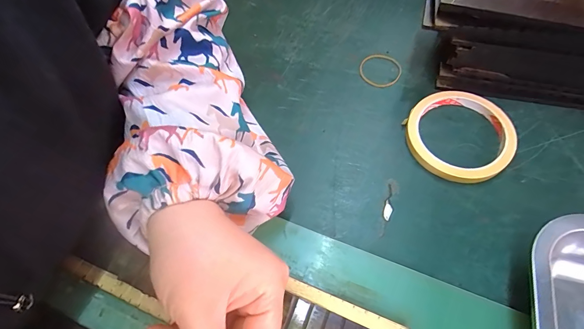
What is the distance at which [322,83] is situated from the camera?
0.343 m

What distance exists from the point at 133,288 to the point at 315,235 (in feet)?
0.482

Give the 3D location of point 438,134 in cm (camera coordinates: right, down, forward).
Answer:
(14.0, -2.9, 30.6)

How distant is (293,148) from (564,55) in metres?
0.249

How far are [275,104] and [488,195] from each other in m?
0.216

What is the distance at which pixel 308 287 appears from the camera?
239mm

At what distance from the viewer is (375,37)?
0.369 meters

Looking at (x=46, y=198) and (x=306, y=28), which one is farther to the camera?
(x=306, y=28)

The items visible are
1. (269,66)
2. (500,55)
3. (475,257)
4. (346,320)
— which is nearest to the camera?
(346,320)

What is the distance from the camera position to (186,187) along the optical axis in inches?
7.70

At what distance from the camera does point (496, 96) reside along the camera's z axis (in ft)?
1.050

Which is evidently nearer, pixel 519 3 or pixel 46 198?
pixel 46 198

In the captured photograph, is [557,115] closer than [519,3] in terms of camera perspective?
No

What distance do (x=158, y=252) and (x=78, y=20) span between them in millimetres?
137

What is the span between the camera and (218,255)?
17.6 cm

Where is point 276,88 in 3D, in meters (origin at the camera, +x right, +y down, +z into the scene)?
(-0.017, -0.082, 0.346)

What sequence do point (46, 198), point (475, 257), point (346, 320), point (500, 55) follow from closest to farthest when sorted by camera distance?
point (46, 198) < point (346, 320) < point (475, 257) < point (500, 55)

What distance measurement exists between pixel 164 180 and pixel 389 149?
0.673 ft

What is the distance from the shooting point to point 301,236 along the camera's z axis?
264 millimetres

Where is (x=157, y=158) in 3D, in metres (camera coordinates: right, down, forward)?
(-0.080, -0.004, 0.190)

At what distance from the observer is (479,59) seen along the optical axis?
308 mm

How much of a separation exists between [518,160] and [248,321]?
0.269 meters

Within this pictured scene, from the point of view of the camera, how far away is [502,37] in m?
0.279
